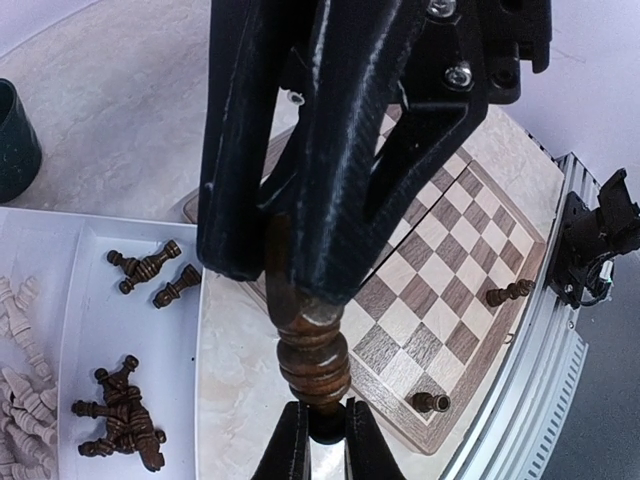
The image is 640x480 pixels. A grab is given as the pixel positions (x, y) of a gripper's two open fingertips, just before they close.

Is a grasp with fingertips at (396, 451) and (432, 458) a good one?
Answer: No

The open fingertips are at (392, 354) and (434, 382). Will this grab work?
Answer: No

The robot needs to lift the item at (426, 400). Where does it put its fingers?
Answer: [[422, 376], [429, 428]]

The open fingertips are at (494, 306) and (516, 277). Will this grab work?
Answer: Yes

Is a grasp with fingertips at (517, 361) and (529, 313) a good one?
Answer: No

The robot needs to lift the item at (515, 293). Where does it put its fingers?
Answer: [[501, 308], [511, 280]]

